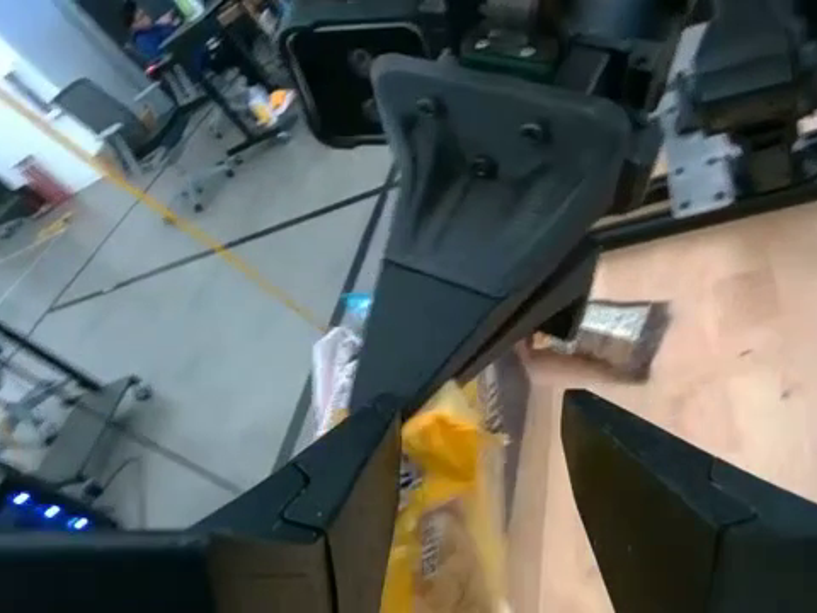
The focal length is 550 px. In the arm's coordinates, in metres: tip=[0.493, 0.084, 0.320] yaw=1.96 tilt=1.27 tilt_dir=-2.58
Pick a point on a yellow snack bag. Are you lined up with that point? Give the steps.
Yellow snack bag: at (446, 555)
Going straight down, the gripper lands at: (491, 426)
Offset right in the picture ≈ -0.019 m
Offset up in the picture ≈ -0.016 m
Picture right, in the arm's axes = (cos(yaw), sin(yaw)) = (cos(1.96), sin(1.96)) = (-0.379, 0.925)
Picture up, in the arm's axes = (-sin(yaw), cos(yaw)) = (-0.925, -0.379)
Move = offset right × picture right + offset up × picture up = -0.019 × (-0.379, 0.925) + (-0.016) × (-0.925, -0.379) = (0.022, -0.012) m
New position = tip + move = (0.493, 0.084) + (0.022, -0.012) = (0.515, 0.072) m
Length of the move = √(0.022² + (-0.012)²) = 0.025 m
Lined up (within 0.02 m)? 0.025 ≥ 0.02, so no
